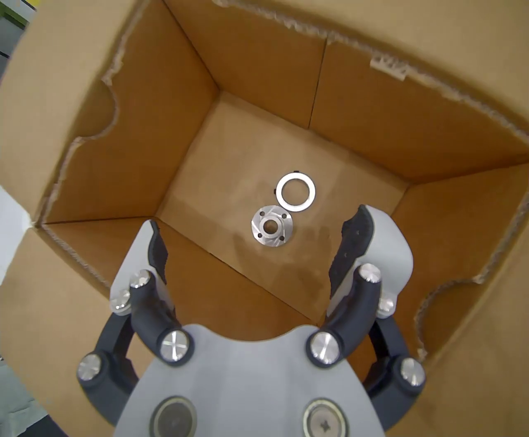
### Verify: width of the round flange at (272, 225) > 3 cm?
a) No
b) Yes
b

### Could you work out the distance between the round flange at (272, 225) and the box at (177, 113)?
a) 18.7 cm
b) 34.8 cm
a

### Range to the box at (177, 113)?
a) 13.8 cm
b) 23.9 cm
b

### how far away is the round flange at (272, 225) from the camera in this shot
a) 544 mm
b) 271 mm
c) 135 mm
b

